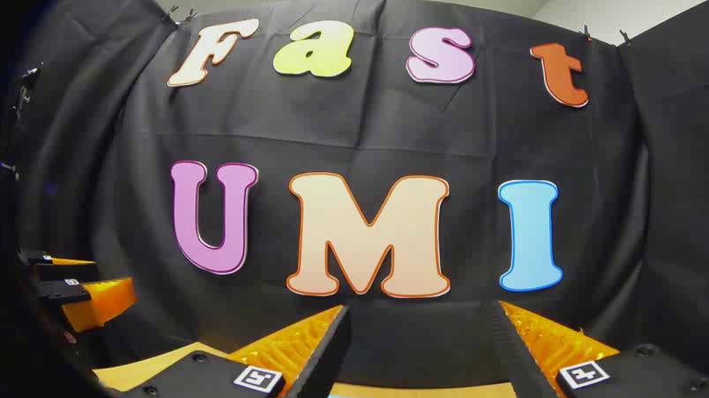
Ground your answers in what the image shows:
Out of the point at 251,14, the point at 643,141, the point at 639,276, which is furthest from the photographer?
the point at 251,14

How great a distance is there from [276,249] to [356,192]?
0.233 m

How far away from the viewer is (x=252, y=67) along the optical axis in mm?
679

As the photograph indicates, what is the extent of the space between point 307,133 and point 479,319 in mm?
635

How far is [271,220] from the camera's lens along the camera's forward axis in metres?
0.613

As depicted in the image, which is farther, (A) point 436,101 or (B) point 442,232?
(A) point 436,101

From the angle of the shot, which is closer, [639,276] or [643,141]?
[639,276]

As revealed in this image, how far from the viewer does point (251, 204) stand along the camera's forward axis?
2.023 feet

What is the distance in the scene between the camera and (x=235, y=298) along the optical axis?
61.2 centimetres

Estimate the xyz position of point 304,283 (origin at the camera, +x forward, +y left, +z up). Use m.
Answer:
(0.595, 0.118, -0.210)

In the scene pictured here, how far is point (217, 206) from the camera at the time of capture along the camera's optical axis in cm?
61.8

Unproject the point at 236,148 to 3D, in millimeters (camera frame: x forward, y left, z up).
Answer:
(636, 296, 132)

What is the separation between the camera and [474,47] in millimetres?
673

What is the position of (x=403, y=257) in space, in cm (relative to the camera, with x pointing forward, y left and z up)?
(58.4, -10.0, -14.4)

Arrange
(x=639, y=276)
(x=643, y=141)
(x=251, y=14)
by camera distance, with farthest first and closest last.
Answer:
(x=251, y=14) > (x=643, y=141) > (x=639, y=276)

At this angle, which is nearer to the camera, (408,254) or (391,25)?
(408,254)

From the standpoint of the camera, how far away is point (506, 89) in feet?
2.082

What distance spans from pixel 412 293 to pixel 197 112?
76.3 cm

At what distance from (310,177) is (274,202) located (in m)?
0.106

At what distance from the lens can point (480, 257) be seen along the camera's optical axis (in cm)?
56.8

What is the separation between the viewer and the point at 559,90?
61.8 cm

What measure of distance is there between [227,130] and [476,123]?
0.630 metres

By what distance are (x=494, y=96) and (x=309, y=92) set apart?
490mm
